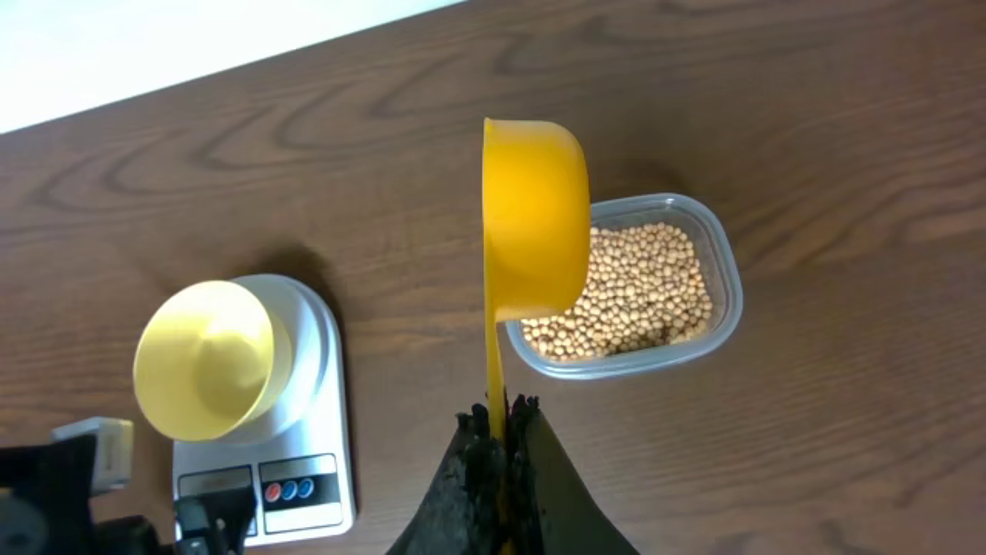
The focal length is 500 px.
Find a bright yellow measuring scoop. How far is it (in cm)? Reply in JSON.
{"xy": [535, 179], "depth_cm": 10.8}
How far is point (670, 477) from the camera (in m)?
0.372
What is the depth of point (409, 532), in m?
0.060
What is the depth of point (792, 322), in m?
0.387
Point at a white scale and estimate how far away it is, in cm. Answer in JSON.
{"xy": [282, 455], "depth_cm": 40.4}
